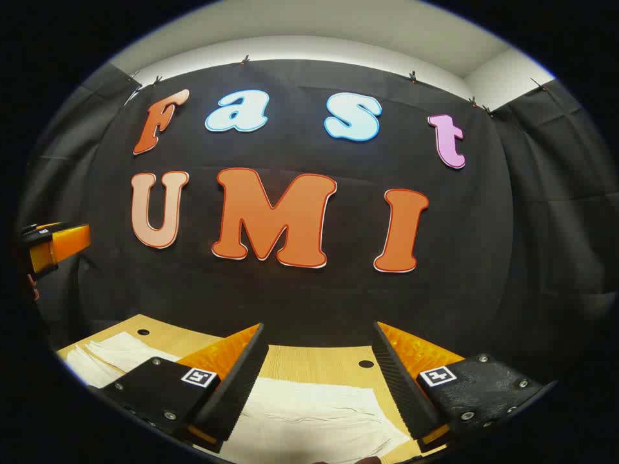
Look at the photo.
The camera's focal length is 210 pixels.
sensor-to-table at (x=316, y=361) distance (metres):
0.562
the table at (x=316, y=361) distance from the point at (x=175, y=202) (metres):
0.742
the point at (x=313, y=266) depth (from camera) (metres):
0.599
the point at (x=220, y=217) depth value (metres):
0.564
dist the point at (x=200, y=304) to the point at (x=347, y=113) (metres):
0.873
lens-to-point at (x=234, y=113) distance (metres):
0.538
